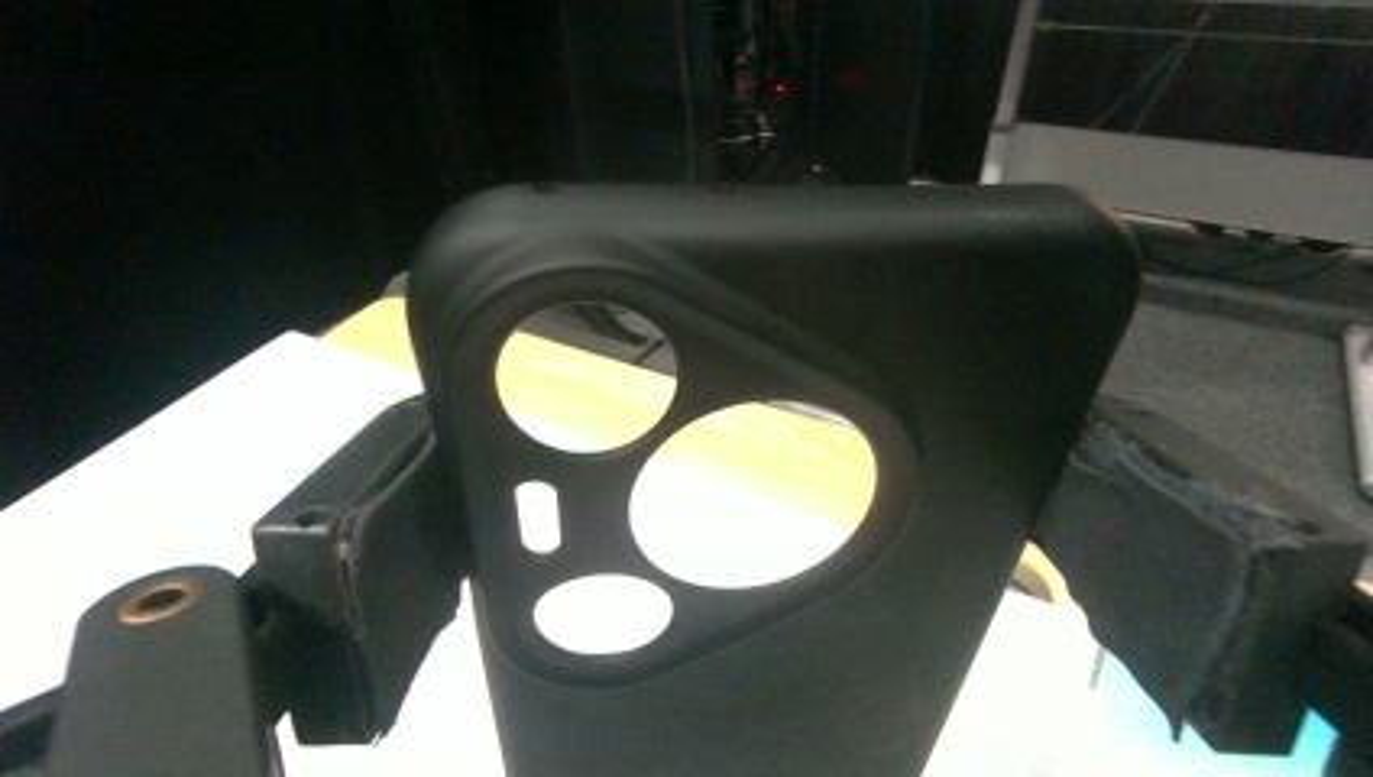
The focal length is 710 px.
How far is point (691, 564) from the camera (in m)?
0.373
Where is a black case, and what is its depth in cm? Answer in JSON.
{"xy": [918, 309], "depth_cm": 7.2}
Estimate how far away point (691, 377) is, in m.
0.073
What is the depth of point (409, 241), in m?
1.506
